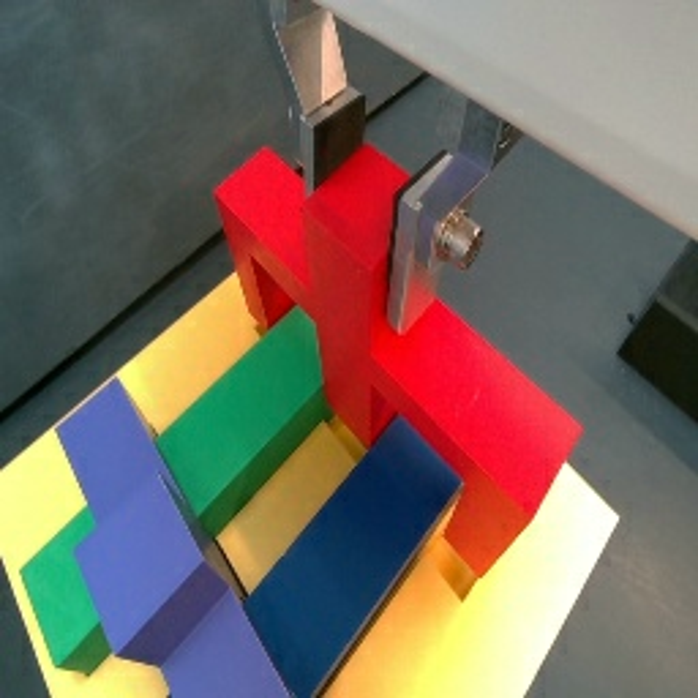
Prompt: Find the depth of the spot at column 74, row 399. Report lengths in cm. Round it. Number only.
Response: 30

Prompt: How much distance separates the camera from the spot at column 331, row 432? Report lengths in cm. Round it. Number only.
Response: 23

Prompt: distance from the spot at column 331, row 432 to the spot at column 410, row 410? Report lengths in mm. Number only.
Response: 87

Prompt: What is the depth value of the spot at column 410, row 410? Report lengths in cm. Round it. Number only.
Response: 15

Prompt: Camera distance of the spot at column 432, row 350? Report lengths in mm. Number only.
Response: 151

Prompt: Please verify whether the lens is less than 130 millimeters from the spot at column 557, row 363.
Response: no

